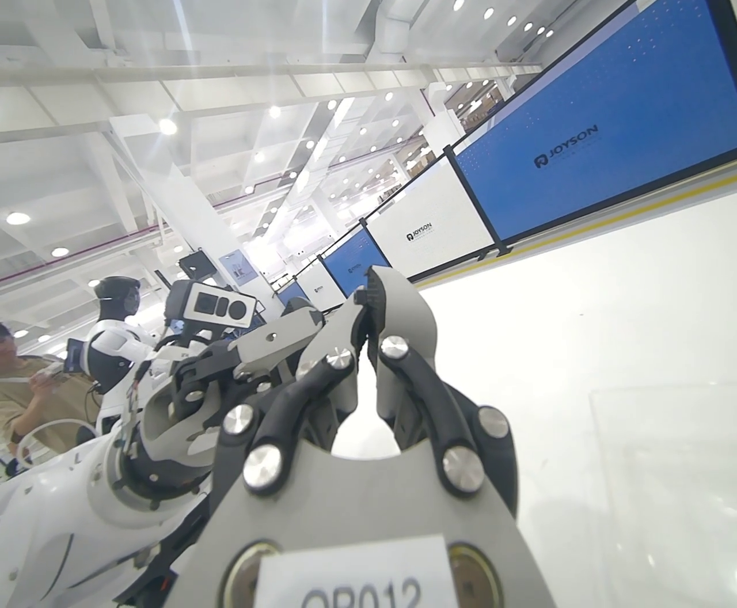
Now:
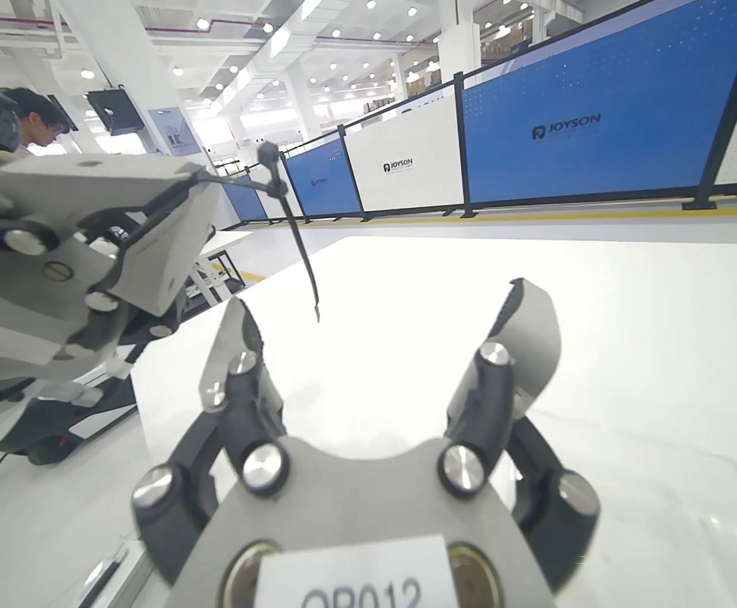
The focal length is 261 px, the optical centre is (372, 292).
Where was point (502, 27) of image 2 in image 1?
[473, 103]
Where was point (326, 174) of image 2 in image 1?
[359, 260]
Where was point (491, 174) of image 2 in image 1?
[511, 210]
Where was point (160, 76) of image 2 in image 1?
[225, 232]
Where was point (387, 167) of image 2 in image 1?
[410, 236]
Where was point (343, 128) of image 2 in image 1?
[364, 219]
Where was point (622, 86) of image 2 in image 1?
[604, 97]
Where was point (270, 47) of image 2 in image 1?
[296, 186]
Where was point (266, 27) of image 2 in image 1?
[291, 175]
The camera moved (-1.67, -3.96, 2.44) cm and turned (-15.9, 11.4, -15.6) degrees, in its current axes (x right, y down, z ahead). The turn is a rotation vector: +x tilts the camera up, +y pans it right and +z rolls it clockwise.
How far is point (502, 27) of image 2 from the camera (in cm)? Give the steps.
In image 1: (473, 103)
Lens distortion: small
With the camera's turn undone = (473, 103) rotated by (15.9, -11.4, 15.6) degrees = (500, 26)
Shift in x = 500 − 502 = -2 px, too small to triangulate
Estimated depth ≈ 759.9 cm
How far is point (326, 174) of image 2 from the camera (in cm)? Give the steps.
In image 1: (359, 260)
Lens distortion: small
With the camera's turn undone = (359, 260) rotated by (15.9, -11.4, 15.6) degrees = (324, 170)
Shift in y = 170 − 174 = -4 px, too small to triangulate
Estimated depth ≈ 305.9 cm
